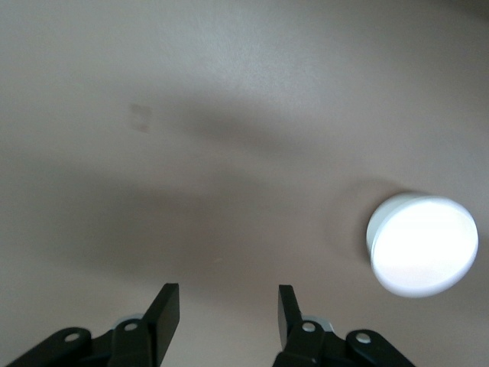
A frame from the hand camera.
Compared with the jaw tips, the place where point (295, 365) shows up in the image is lower.
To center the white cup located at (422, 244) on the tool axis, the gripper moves 21.6 cm to the right and 2.1 cm down.
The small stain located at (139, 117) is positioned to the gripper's left.
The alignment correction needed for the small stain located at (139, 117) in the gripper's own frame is 11.1 cm to the left and 12.5 cm up.
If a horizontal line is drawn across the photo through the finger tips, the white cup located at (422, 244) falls above it.
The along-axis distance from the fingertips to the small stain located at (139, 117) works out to 17.9 cm.
